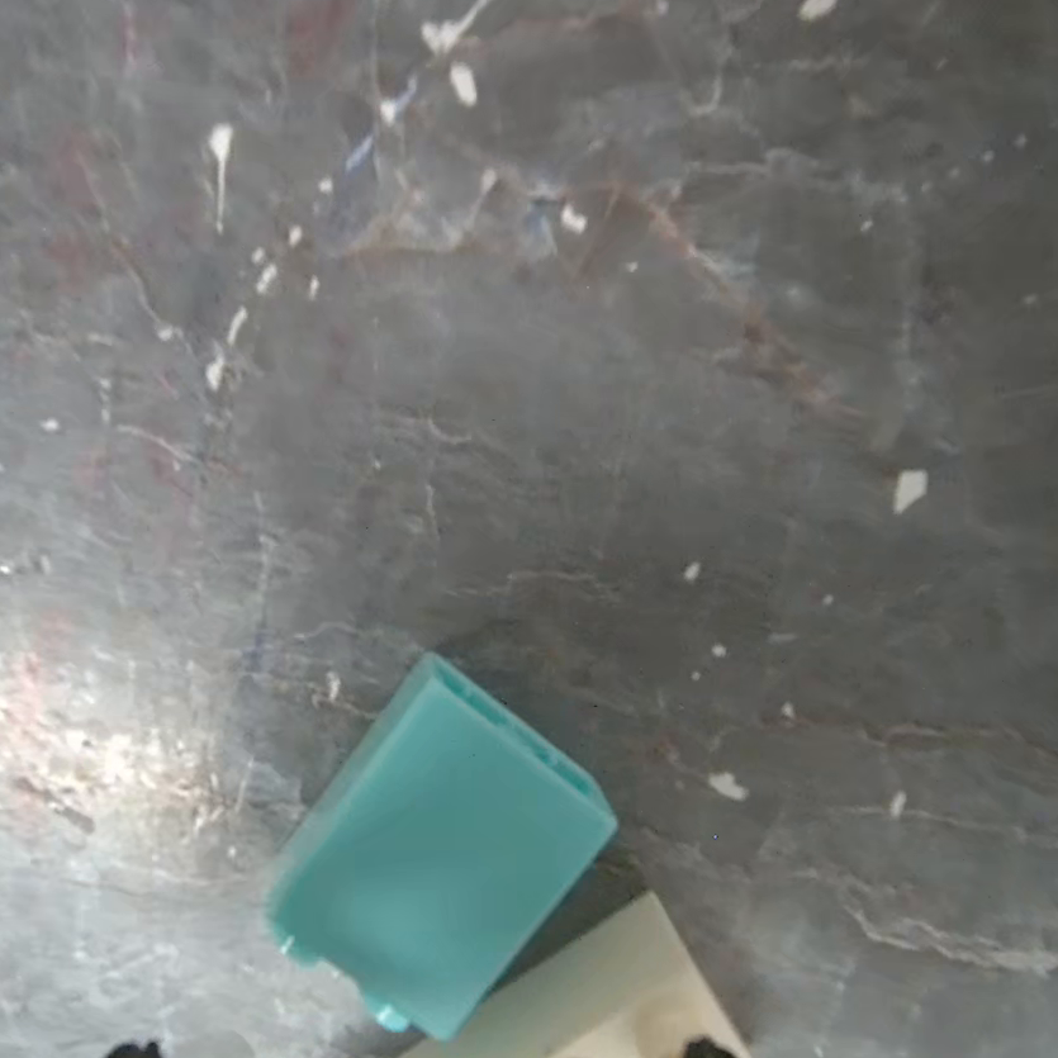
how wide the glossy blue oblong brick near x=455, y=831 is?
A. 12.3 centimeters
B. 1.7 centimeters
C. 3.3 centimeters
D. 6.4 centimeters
C
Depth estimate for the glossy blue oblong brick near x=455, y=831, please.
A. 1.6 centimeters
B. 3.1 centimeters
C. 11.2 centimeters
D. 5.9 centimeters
C
